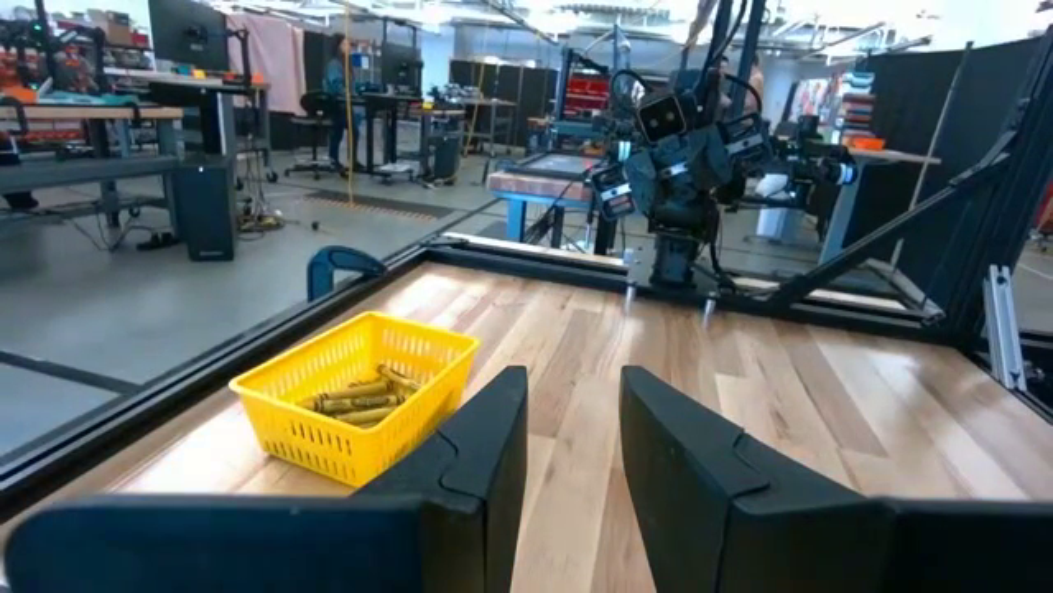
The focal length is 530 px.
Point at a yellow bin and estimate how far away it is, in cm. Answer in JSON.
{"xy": [349, 452], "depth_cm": 32.4}
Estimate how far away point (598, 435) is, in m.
0.426
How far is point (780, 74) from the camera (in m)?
4.651
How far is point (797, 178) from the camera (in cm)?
173.8
